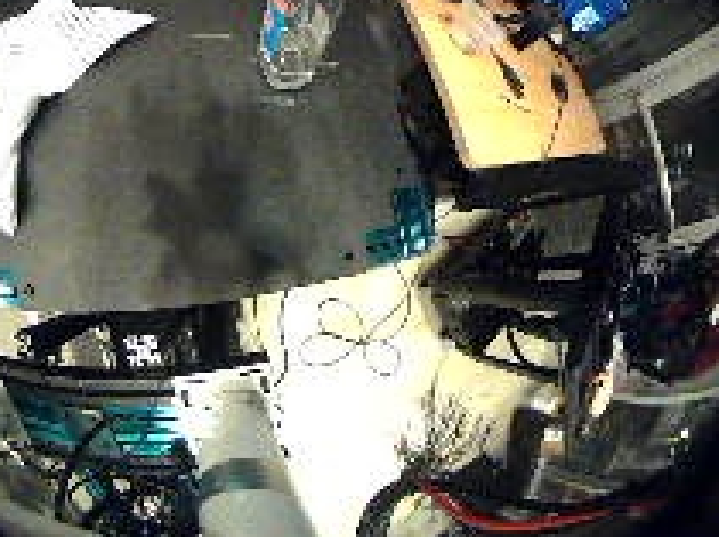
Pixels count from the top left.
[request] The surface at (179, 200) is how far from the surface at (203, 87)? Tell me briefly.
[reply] Approximately 135 mm.
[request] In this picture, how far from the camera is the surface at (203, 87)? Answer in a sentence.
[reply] I'd say 202 mm.
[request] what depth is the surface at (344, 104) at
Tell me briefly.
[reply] Somewhere near 280 mm.
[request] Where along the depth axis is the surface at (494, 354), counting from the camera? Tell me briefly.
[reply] Roughly 1674 mm from the viewpoint.
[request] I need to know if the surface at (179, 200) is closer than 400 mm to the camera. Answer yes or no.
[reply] Yes.
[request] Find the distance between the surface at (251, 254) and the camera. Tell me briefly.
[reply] Somewhere near 244 mm.
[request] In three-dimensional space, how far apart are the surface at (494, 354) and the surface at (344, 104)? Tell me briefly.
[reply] Close to 1856 mm.
